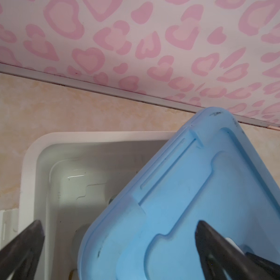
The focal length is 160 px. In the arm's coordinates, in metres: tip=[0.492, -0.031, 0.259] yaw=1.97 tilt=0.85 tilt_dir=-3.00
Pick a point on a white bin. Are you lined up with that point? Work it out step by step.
White bin: pixel (29, 170)
Going straight down, the gripper lands at: (106, 223)
Gap right in the image ≈ -0.070 m
Gap up in the image ≈ 0.043 m
Image right, in the arm's axes = (cos(yaw), sin(yaw)) = (cos(1.97), sin(1.97)) = (-0.389, 0.921)
Image up, in the arm's axes = (-sin(yaw), cos(yaw)) = (-0.921, -0.389)
Move = gap right × image right + gap up × image up = -0.070 × (-0.389, 0.921) + 0.043 × (-0.921, -0.389) = (-0.012, -0.081) m
Target = tip + move = (0.492, -0.031) + (-0.012, -0.081) = (0.480, -0.112) m
Length of the move = √((-0.012)² + (-0.081)²) = 0.082 m
Lined up (within 0.02 m)? 0.082 ≥ 0.02, so no
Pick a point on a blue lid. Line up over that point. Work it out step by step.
Blue lid: pixel (215, 206)
Going straight down, the gripper lands at: (106, 223)
Gap right in the image ≈ 0.119 m
Gap up in the image ≈ 0.009 m
Image right, in the arm's axes = (cos(yaw), sin(yaw)) = (cos(1.97), sin(1.97)) = (-0.389, 0.921)
Image up, in the arm's axes = (-sin(yaw), cos(yaw)) = (-0.921, -0.389)
Move = gap right × image right + gap up × image up = 0.119 × (-0.389, 0.921) + 0.009 × (-0.921, -0.389) = (-0.055, 0.106) m
Target = tip + move = (0.492, -0.031) + (-0.055, 0.106) = (0.437, 0.075) m
Length of the move = √((-0.055)² + 0.106²) = 0.119 m
Lined up to begin with (within 0.02 m)? 0.119 ≥ 0.02, so no
